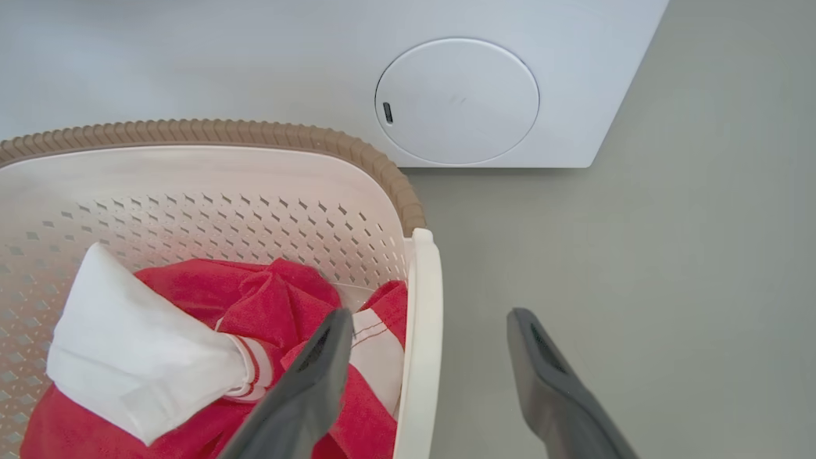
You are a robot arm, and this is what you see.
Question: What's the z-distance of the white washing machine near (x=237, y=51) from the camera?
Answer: 7.4in

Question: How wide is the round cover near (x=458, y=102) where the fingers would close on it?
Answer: 3.6in

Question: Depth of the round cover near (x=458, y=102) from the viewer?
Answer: 8.5in

